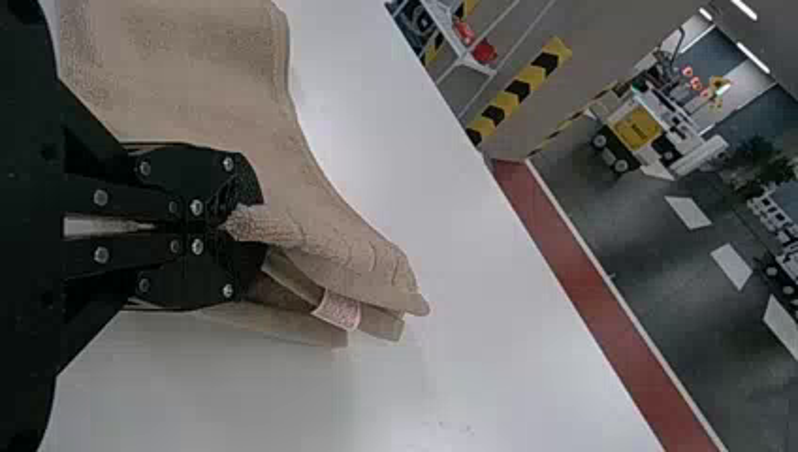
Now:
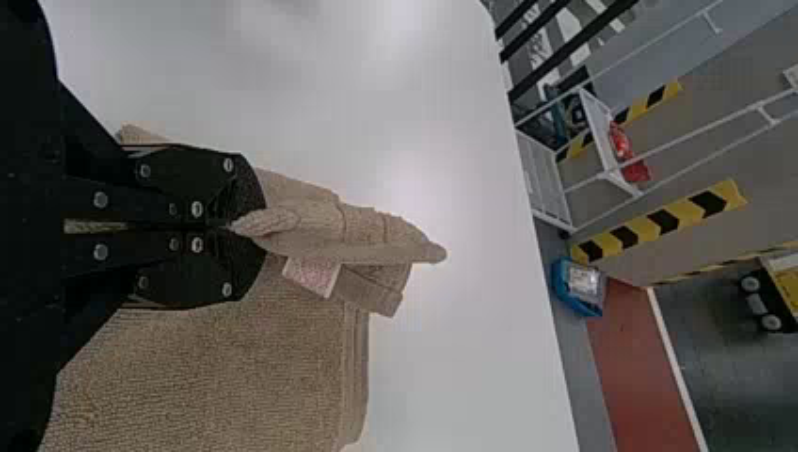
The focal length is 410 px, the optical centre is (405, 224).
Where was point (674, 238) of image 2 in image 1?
[530, 102]
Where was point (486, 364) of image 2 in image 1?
[401, 115]
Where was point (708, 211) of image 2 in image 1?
[548, 70]
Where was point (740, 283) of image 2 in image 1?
[593, 142]
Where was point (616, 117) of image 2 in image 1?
[455, 13]
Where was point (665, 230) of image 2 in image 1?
[522, 97]
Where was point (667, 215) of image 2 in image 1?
[519, 84]
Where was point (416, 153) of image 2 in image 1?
out of view
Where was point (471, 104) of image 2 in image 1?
out of view
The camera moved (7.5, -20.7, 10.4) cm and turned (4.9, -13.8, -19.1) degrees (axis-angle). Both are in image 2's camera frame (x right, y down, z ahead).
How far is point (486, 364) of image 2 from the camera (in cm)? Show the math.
In image 1: (401, 115)
Lens distortion: small
Corrected for the turn = (401, 115) rotated by (-4.9, 13.8, 19.1) degrees = (530, 169)
Shift in y = 169 - 364 = -195 px
Pixels from centre = 169 - 224 = -55 px
Depth = (focal length · move down - pixels from centre · move ahead) / shift = (410 · (-20.7) - (-55) · 10.4) / (-195) = (-8487 - (-572)) / (-195) = -7915 / (-195) = 40.6 cm
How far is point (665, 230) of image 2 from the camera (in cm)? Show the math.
In image 1: (522, 97)
Lens distortion: small
Corrected for the turn = (522, 97) rotated by (-4.9, 13.8, 19.1) degrees = (668, 188)
Shift in y = 188 - 230 = -42 px
Pixels from centre = 188 - 224 = -36 px
Depth = (focal length · move down - pixels from centre · move ahead) / shift = (410 · (-20.7) - (-36) · 10.4) / (-42) = (-8487 - (-374.4)) / (-42) = -8112.6 / (-42) = 193.2 cm
